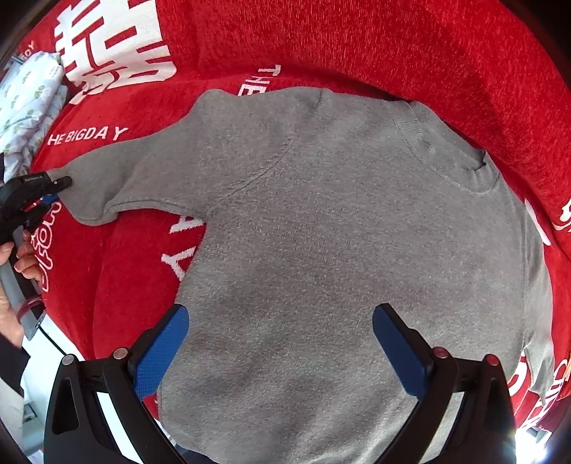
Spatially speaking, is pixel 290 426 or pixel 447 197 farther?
pixel 447 197

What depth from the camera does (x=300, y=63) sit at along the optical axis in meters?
0.19

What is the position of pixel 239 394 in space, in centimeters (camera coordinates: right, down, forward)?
(-3.3, 12.5, 14.8)

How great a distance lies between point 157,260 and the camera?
0.606 feet

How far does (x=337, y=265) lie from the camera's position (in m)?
0.16

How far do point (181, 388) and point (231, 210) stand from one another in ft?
0.56

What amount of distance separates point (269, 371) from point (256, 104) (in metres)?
0.25

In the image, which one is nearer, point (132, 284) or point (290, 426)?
point (290, 426)

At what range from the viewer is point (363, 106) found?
191 mm

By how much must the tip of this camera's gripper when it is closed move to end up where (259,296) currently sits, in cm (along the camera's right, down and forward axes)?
(-1.6, 0.3, 3.1)

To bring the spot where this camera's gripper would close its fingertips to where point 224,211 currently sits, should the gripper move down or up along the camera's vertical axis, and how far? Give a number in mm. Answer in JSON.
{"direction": "up", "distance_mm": 62}

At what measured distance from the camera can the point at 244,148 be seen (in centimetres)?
17.9

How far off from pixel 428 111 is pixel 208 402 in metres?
0.37

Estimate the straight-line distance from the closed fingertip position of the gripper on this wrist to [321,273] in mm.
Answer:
45

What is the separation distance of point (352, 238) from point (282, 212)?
0.190 feet

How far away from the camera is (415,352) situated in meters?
0.06

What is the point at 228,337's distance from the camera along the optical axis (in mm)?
156

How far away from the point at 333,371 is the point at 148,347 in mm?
135

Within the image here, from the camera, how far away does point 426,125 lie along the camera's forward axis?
0.18 m

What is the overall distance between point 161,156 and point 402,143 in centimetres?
25.6

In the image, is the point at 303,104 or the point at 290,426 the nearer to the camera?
the point at 290,426

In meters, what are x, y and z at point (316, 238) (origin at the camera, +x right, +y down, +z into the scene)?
(0.027, -0.003, 0.166)

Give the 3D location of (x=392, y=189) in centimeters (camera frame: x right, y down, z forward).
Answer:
(9.8, -4.7, 17.2)

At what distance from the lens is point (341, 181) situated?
0.17 meters

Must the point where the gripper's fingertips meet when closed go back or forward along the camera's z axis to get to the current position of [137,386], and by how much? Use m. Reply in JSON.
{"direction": "back", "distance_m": 0.077}
